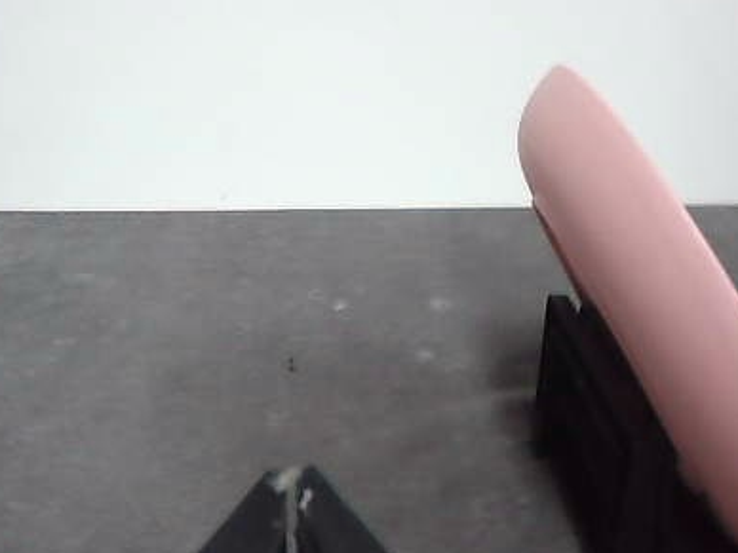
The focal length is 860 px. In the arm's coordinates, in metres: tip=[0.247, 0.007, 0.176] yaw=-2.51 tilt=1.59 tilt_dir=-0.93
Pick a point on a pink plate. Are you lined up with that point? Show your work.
Pink plate: at (678, 325)
Where the gripper would land if lowered vertically: below the image
Offset right in the image ≈ 0.103 m
Offset up in the image ≈ 0.112 m
Image right, in the arm's axes = (cos(yaw), sin(yaw)) = (cos(-2.51), sin(-2.51)) = (-0.807, -0.590)
Image up, in the arm's axes = (-sin(yaw), cos(yaw)) = (0.590, -0.807)
Move = offset right × image right + offset up × image up = 0.103 × (-0.807, -0.590) + 0.112 × (0.590, -0.807) = (-0.017, -0.151) m
New position = tip + move = (0.247, 0.007) + (-0.017, -0.151) = (0.230, -0.144) m
Distance to move = √((-0.017)² + (-0.151)²) = 0.152 m
Lined up (within 0.02 m)? 0.152 ≥ 0.02, so no
